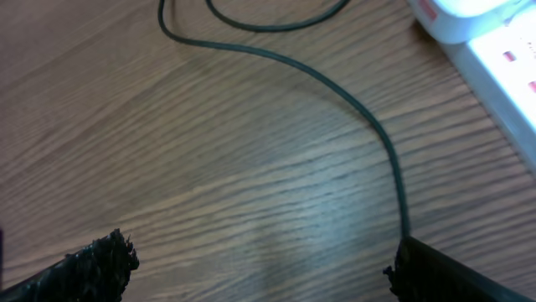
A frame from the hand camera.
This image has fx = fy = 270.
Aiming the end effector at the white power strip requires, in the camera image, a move up.
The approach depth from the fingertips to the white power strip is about 96 mm.
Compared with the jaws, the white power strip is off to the right.
